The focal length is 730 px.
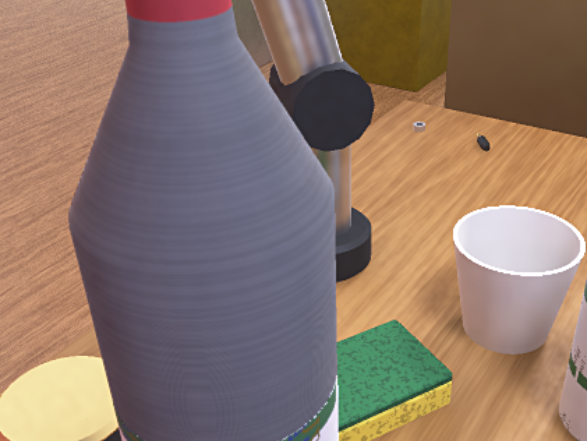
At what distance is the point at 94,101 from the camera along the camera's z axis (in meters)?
2.715

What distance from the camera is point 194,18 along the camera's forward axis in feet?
0.670

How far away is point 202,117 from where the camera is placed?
209mm

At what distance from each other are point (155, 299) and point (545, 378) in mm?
356

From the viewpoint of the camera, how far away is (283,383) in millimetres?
243

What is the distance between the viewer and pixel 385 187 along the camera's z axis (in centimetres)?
73.0

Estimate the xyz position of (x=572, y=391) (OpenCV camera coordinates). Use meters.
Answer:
(0.168, 0.103, 0.431)

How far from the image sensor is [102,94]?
2.771 m

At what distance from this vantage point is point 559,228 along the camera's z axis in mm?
517

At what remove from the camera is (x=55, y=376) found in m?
0.466

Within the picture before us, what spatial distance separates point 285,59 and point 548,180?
346 mm

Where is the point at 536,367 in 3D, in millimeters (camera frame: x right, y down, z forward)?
(169, 102, 500)
